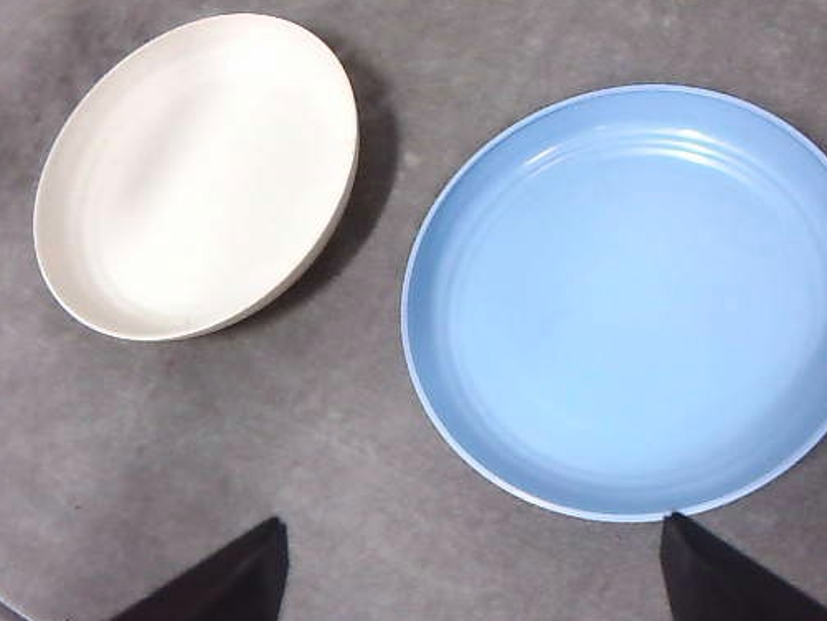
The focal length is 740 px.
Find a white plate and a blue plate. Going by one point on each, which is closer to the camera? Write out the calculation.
White plate: pixel (198, 172), depth ≈ 43.4 cm
Blue plate: pixel (641, 296), depth ≈ 33.8 cm
Comparison: 33.8 < 43.4
Answer: blue plate
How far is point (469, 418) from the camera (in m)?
0.334
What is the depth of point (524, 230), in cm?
36.2
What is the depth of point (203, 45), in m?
0.441
